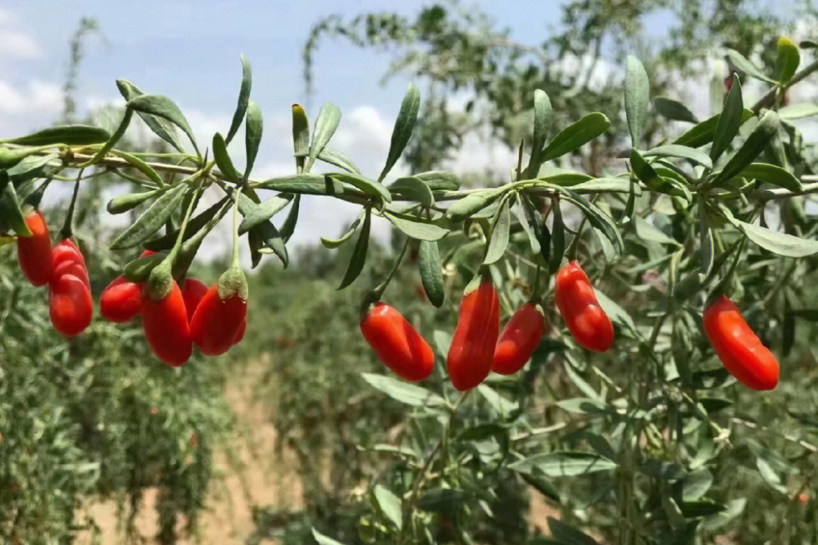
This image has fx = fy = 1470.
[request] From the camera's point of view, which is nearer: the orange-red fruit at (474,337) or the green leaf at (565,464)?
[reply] orange-red fruit
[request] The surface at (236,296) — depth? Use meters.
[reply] 0.257
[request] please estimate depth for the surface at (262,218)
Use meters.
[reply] 0.252
